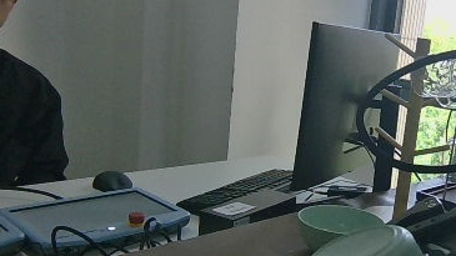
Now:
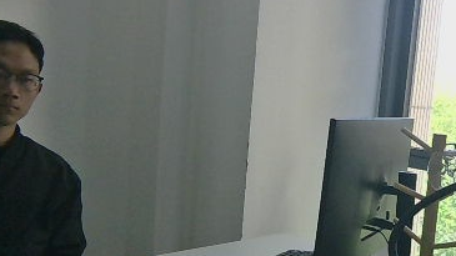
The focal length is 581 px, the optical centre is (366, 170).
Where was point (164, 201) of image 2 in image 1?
[148, 126]
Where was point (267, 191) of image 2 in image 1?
[253, 118]
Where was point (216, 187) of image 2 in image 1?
[201, 113]
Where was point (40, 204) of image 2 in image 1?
[19, 117]
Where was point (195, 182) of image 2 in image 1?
[180, 108]
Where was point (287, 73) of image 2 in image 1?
out of view
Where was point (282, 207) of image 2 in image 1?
[269, 135]
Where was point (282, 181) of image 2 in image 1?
[269, 109]
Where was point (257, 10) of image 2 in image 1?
out of view
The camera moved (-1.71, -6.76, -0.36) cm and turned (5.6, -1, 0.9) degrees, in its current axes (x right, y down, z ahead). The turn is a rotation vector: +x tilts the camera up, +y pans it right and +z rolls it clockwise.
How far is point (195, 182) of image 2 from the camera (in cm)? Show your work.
Match in image 1: (180, 108)
Lens distortion: small
Without the rotation = (180, 108) rotated by (-5.6, 1, -0.9) degrees = (192, 168)
Disparity in y = 168 - 182 = -14 px
Pixels from centre = 168 - 170 = -2 px
Depth = (focal length * move down - pixels from centre * move ahead) / disparity = (581 * (-6.76) - (-2) * (-0.36)) / (-14) = (-3927.56 - 0.72) / (-14) = -3928.28 / (-14) = 280.6 cm
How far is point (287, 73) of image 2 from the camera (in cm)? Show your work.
Match in image 1: out of view, so can't triangulate
Estimated depth ≈ 274.0 cm
